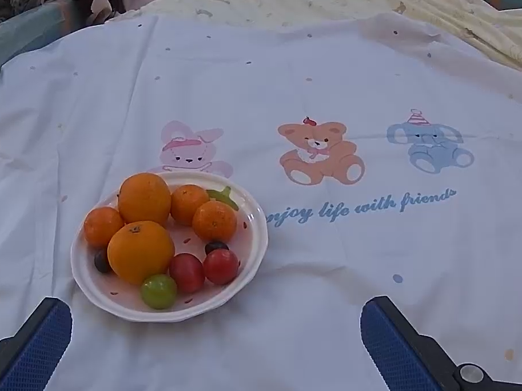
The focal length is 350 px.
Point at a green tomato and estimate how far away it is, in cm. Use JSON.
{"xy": [158, 291], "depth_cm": 29.3}
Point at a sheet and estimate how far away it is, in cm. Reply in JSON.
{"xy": [401, 276], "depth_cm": 28.4}
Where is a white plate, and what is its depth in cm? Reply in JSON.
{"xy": [258, 231], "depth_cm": 34.1}
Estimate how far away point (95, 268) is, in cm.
33.8
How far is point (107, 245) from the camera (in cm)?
34.0
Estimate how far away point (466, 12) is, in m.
0.708
